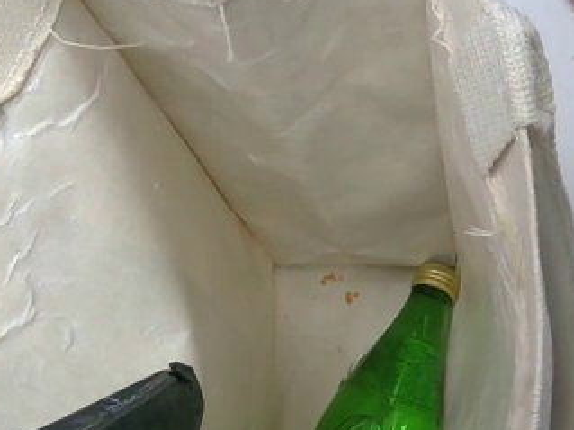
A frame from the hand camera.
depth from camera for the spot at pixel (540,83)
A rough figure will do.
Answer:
about 20 cm
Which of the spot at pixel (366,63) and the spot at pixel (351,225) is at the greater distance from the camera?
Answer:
the spot at pixel (351,225)
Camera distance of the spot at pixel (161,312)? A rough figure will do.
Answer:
about 31 cm
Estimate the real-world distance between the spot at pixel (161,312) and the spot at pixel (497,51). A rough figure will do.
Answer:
about 17 cm
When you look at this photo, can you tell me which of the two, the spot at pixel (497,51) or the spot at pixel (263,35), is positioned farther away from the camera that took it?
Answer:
the spot at pixel (263,35)
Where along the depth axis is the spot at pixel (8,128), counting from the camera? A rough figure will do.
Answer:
about 28 cm
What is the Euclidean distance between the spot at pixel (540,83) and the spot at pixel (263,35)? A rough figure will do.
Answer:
about 11 cm
